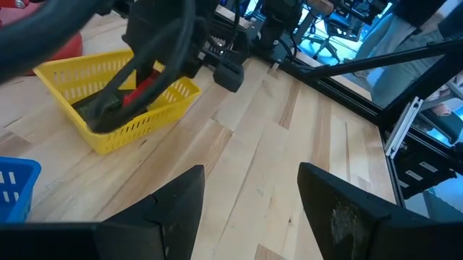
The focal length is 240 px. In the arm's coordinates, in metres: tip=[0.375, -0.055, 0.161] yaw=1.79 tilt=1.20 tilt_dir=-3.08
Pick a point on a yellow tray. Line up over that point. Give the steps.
Yellow tray: pixel (74, 76)
Going straight down, the gripper lands: below the picture
Error right in the picture ≈ -0.163 m
Error up in the picture ≈ 0.178 m
Picture right, in the arm's axes = (cos(yaw), sin(yaw)) = (cos(1.79), sin(1.79)) = (-0.217, 0.976)
Picture up, in the arm's axes = (-sin(yaw), cos(yaw)) = (-0.976, -0.217)
Move = error right × picture right + error up × picture up = -0.163 × (-0.217, 0.976) + 0.178 × (-0.976, -0.217) = (-0.138, -0.198) m
Target = tip + move = (0.375, -0.055) + (-0.138, -0.198) = (0.237, -0.253) m
Length of the move = √((-0.138)² + (-0.198)²) = 0.241 m
Lined up before the move (within 0.02 m)? 0.241 ≥ 0.02, so no
